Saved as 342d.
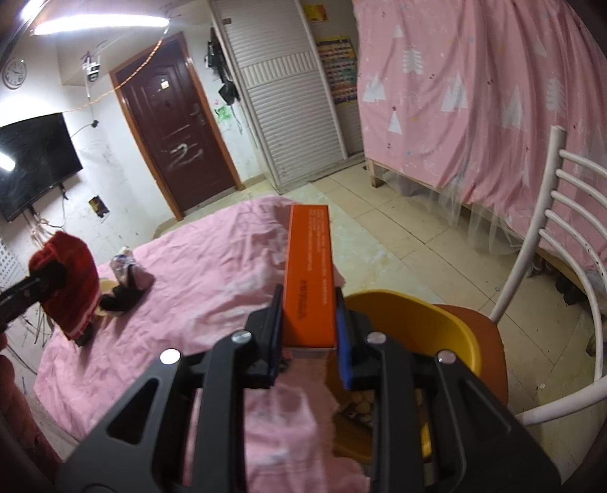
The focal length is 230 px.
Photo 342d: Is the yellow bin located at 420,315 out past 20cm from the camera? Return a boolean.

true

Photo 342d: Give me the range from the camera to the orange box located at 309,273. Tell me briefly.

Somewhere near 11.2cm.

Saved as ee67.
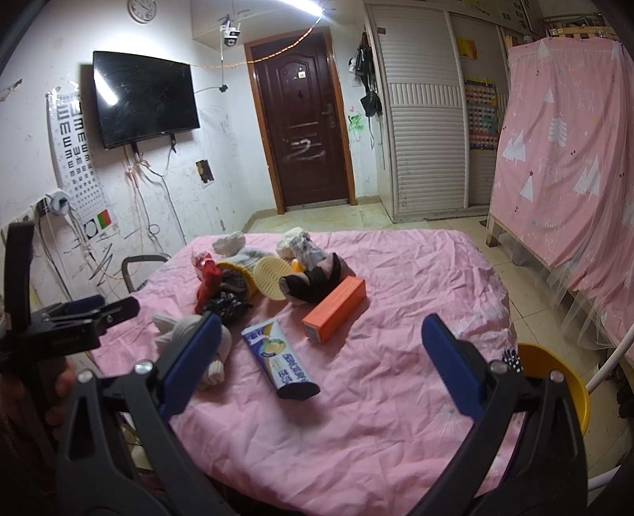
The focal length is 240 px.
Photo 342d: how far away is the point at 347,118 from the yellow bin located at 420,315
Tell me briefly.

approx 217.3cm

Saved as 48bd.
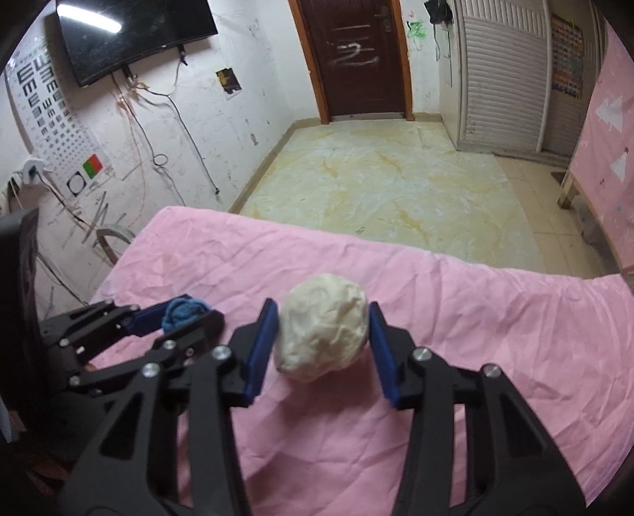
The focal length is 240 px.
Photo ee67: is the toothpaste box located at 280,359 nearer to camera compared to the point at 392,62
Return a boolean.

true

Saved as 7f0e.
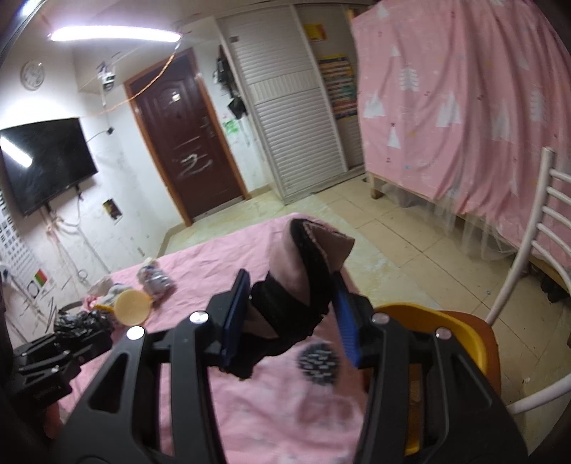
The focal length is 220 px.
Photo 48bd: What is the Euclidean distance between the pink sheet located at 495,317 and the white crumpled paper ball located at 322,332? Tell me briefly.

roughly 10.3cm

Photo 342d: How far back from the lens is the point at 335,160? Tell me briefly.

218.1cm, roughly.

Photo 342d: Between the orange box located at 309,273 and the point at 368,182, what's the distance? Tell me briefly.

Best guess: 190.8cm.

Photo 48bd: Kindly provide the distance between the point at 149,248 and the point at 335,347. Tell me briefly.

approx 24.5cm

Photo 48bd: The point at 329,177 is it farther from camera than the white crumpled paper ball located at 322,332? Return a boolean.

true

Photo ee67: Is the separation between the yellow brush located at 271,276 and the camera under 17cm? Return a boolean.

false

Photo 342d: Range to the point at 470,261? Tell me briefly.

About 98.9cm.

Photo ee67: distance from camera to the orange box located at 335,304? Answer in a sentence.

The orange box located at 335,304 sits about 24.9cm away.

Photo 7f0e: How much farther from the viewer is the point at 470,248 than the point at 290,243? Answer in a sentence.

I'd say 78.8cm.

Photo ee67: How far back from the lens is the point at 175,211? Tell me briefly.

Close to 134.7cm.

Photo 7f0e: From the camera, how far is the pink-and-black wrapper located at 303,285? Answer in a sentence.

The depth is 9.8cm.

